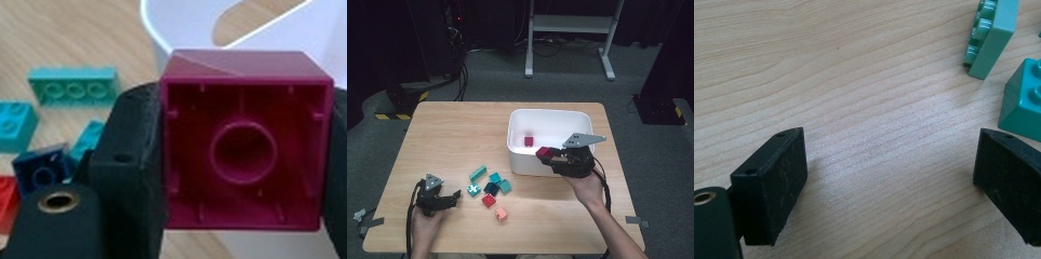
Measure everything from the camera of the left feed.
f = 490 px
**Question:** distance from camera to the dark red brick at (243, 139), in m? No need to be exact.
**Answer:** about 0.10 m

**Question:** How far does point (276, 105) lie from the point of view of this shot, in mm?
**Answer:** about 95 mm

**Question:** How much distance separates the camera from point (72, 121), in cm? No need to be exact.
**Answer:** about 36 cm

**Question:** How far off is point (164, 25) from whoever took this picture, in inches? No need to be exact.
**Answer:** about 8 in

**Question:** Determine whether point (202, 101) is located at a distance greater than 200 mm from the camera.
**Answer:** no

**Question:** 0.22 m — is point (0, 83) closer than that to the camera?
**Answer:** no

